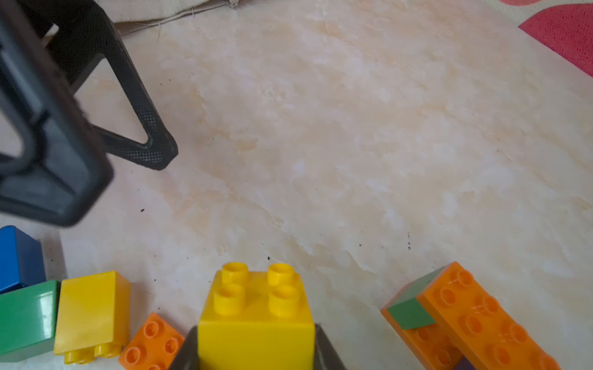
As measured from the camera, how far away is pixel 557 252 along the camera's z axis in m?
0.281

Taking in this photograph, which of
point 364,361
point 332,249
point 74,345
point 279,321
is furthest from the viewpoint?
point 332,249

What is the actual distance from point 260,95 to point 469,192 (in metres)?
0.216

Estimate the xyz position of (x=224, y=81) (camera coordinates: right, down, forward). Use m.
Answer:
(-0.079, -0.105, 0.304)

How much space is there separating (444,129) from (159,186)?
0.289 metres

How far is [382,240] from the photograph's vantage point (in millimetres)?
252

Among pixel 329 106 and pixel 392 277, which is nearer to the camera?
pixel 392 277

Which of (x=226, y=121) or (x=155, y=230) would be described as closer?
(x=155, y=230)

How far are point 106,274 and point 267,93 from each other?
22.0 cm

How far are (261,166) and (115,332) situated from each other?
16.1cm

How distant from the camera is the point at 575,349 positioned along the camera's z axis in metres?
0.243

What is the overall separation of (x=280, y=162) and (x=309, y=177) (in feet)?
0.096

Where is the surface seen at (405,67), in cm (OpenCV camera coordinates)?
(12.5, -13.2, 36.9)

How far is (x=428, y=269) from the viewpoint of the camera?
0.249 metres

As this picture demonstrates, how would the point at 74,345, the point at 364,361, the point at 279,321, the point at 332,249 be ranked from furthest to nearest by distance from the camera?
the point at 332,249 → the point at 364,361 → the point at 74,345 → the point at 279,321

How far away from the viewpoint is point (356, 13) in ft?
1.335

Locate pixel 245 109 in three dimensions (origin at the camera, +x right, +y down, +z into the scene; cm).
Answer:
(-5.4, -7.3, 29.1)

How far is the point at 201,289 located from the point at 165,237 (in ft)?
0.155

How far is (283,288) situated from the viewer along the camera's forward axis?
0.281 feet

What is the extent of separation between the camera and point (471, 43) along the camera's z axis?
416 mm

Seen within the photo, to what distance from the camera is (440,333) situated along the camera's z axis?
21.4cm

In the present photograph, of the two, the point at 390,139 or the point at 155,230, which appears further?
the point at 390,139

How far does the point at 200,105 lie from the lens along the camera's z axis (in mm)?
282
